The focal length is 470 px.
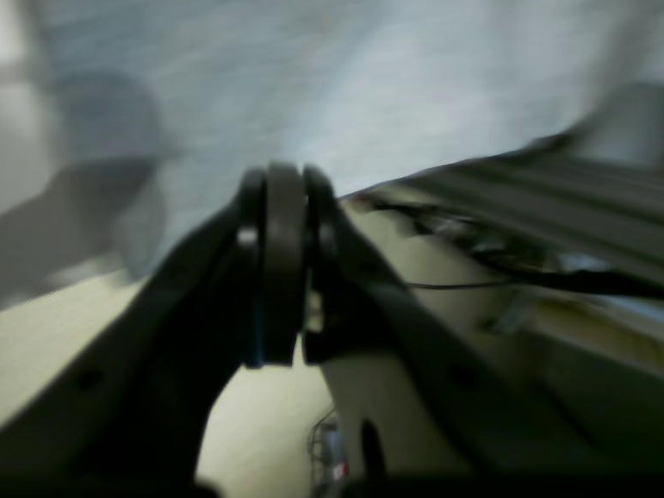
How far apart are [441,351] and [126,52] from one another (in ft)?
0.43

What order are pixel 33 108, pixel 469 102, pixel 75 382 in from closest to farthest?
pixel 75 382
pixel 33 108
pixel 469 102

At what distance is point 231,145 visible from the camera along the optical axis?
7.04 inches

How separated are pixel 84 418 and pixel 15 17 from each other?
0.12 metres

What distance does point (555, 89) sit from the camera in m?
0.31

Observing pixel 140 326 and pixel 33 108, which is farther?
pixel 33 108

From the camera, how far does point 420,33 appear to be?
21.7 cm

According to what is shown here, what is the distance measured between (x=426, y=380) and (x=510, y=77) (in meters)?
0.25

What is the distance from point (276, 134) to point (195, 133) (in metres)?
0.04

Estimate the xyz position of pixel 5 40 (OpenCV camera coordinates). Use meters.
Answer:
(-0.092, -0.059, 0.120)

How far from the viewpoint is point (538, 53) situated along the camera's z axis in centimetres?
28.2

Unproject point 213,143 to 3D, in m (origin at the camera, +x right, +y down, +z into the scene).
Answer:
(-0.046, -0.040, 0.174)

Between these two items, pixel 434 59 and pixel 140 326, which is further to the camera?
pixel 434 59

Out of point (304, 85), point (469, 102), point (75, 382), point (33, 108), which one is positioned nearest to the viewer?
point (75, 382)

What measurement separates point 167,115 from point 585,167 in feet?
1.17

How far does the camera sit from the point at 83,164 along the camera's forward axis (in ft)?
0.49

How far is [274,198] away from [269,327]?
2.8 cm

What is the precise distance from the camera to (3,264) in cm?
14.5

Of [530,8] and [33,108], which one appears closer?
[33,108]

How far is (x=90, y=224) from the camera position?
0.16 metres

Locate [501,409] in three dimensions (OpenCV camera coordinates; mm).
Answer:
(22, 21, 64)

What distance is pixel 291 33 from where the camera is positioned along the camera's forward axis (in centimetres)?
17.5

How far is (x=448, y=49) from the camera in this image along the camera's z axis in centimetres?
23.3
